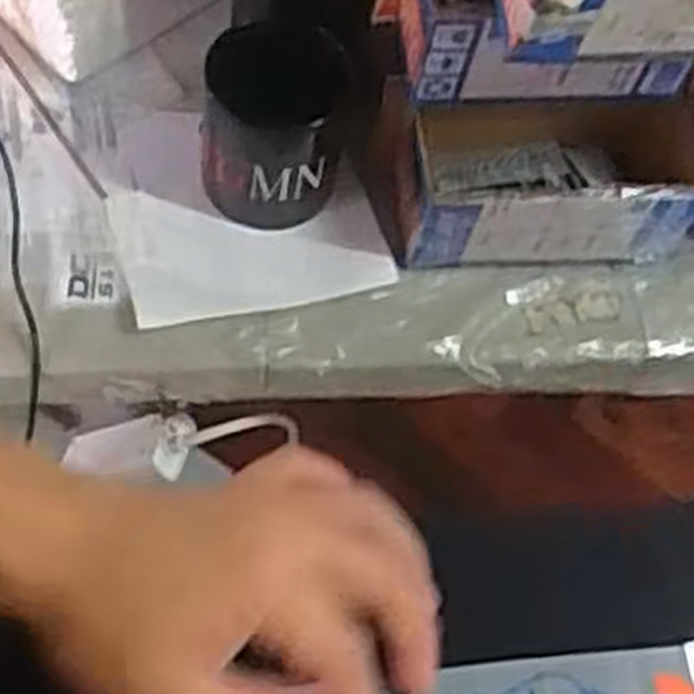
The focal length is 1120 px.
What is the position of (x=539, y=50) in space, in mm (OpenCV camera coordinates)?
(89, -139, 526)

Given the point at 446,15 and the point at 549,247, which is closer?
the point at 446,15

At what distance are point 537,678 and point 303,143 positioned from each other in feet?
0.95

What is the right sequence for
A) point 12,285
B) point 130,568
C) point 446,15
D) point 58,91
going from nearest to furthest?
point 130,568 → point 446,15 → point 12,285 → point 58,91

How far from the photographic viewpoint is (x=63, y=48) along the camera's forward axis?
0.66 meters

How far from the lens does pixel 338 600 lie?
386 mm

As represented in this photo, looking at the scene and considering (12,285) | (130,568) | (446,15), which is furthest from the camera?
(12,285)

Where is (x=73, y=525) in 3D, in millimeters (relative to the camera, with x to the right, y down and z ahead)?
(-89, 58, 365)

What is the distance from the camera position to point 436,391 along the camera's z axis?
2.135 ft

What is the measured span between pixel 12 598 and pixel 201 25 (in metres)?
0.48

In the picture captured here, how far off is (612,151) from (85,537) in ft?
1.50

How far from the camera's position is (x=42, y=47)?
67.1 centimetres

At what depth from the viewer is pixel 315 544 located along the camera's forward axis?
1.266 feet

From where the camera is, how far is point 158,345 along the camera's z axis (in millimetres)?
610

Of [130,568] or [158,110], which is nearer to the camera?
[130,568]

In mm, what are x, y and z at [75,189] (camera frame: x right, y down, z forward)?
(-163, -94, 656)

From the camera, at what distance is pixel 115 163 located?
2.190 ft

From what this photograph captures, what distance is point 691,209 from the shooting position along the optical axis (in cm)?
62.8

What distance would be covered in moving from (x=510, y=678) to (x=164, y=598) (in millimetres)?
140

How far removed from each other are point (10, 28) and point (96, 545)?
432mm

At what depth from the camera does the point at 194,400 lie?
63.0 centimetres

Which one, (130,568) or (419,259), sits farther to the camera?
(419,259)
